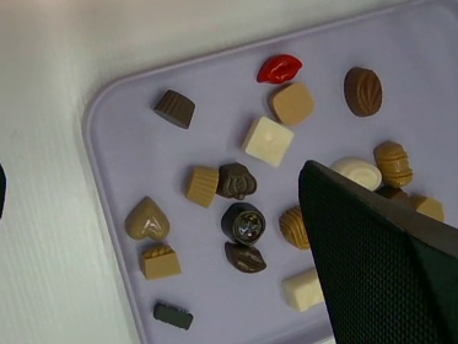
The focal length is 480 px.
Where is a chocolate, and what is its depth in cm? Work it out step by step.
Position in the image: (271, 140)
Edge pixels: (248, 131), (286, 150)
Apparent span = √((286 - 248)² + (150 - 131)²) = 42 px
Real span ≈ 2.9 cm
Distance from the camera = focal length × real span / apparent span = 480 × 2.9 / 42 = 33.1 cm
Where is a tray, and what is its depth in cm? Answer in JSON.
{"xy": [456, 39], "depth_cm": 37.1}
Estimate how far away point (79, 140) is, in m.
0.315
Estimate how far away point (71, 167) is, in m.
0.314
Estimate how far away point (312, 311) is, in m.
0.357
